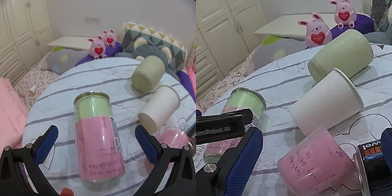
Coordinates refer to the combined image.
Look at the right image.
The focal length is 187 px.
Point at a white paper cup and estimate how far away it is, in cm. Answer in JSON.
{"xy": [329, 101], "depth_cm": 23.8}
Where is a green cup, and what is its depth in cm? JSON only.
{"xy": [341, 56], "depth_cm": 31.5}
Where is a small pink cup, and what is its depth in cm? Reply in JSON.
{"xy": [315, 162], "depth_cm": 17.1}
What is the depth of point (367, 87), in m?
0.32
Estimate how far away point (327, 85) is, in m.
0.25
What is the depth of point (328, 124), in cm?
24.3
